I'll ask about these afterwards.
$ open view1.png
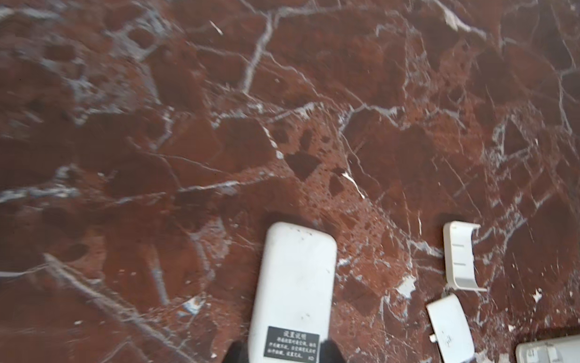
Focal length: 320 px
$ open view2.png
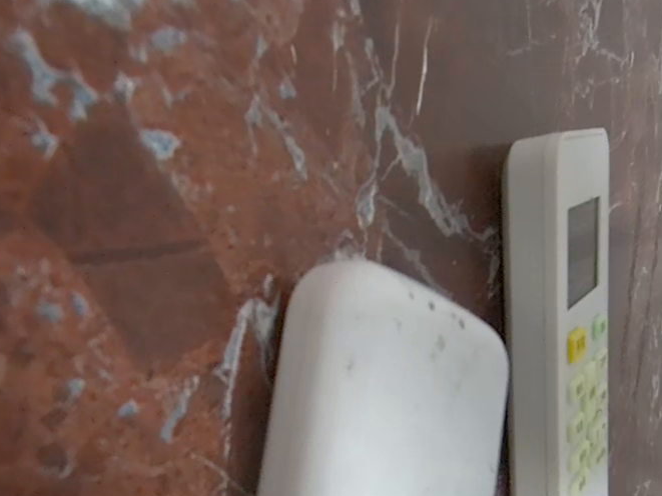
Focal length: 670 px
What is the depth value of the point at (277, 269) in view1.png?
The depth is 8.6 inches.
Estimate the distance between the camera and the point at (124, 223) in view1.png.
8.1 inches.
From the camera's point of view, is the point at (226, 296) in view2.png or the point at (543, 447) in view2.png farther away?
The point at (543, 447) in view2.png, it's more distant.
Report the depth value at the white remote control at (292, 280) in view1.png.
The white remote control at (292, 280) in view1.png sits about 8.6 inches away.
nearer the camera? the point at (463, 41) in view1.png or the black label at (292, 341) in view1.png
The black label at (292, 341) in view1.png is closer.
